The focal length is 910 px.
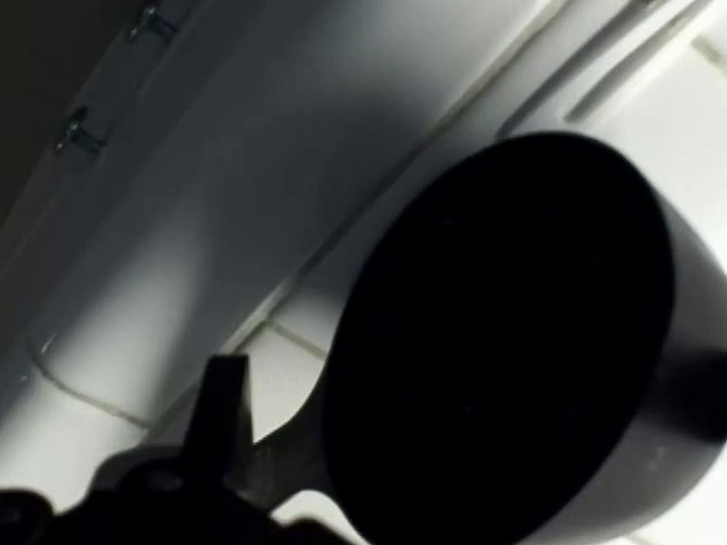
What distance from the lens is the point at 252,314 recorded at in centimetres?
22.2

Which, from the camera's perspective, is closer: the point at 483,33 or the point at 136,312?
the point at 483,33

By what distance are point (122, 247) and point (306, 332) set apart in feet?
0.16

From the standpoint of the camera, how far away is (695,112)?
19.3 centimetres

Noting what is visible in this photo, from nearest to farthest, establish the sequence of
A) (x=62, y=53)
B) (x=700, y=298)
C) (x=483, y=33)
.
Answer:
(x=700, y=298) → (x=483, y=33) → (x=62, y=53)

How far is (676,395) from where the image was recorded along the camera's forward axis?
5.92 inches

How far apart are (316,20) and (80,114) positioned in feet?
1.10

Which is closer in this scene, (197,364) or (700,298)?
(700,298)

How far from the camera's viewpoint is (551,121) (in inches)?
7.59

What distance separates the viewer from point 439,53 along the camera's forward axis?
18.3 centimetres

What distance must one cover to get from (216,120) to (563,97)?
0.239 ft

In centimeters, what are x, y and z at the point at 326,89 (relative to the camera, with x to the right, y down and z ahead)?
(-0.8, -3.8, 18.7)

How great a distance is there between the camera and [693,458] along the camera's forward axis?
161mm

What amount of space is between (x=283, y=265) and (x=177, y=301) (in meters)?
0.03

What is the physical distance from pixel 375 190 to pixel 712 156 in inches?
2.85

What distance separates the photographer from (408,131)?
0.19 m

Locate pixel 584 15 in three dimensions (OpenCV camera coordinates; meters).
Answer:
(0.043, -0.050, 0.180)

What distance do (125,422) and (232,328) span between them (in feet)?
0.15

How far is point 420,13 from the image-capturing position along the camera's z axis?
178 mm

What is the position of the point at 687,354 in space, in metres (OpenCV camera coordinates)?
(0.053, 0.013, 0.151)

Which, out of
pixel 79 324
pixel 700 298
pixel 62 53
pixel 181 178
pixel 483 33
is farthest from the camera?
pixel 62 53

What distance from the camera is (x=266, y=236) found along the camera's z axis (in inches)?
8.19
